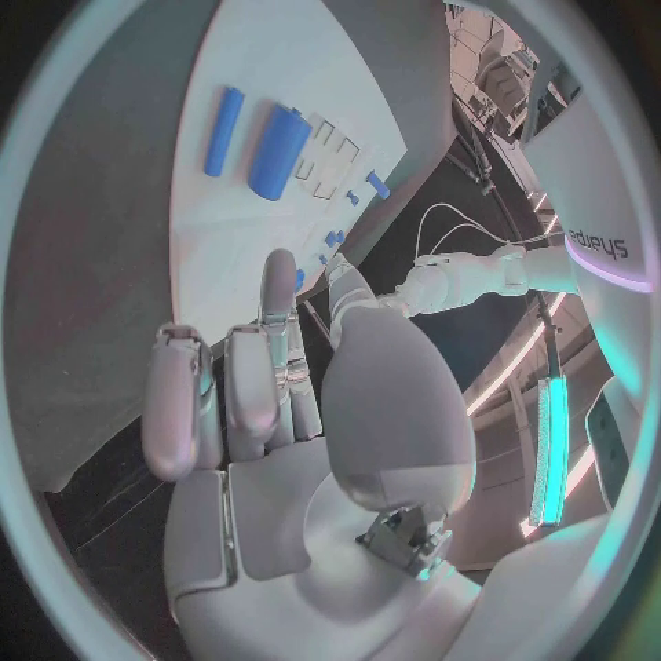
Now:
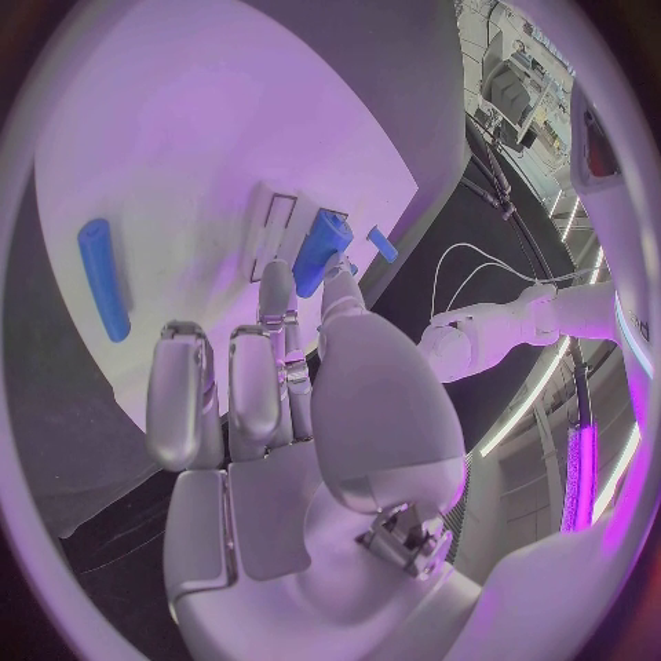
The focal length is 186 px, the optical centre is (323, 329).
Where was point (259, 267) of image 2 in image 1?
[303, 168]
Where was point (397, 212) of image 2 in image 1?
[390, 165]
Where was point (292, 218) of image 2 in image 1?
[329, 139]
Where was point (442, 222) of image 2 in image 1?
[428, 189]
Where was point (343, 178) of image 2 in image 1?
[358, 125]
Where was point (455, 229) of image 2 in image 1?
[439, 196]
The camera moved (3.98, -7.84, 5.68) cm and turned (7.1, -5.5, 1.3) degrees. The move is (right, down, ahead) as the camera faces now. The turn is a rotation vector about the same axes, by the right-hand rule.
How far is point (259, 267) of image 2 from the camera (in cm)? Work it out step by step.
In image 1: (303, 168)
Lens distortion: too large to triangulate
Estimated depth ≈ 12.9 cm
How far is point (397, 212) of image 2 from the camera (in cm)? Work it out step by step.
In image 1: (390, 165)
Lens distortion: too large to triangulate
Estimated depth ≈ 27.1 cm
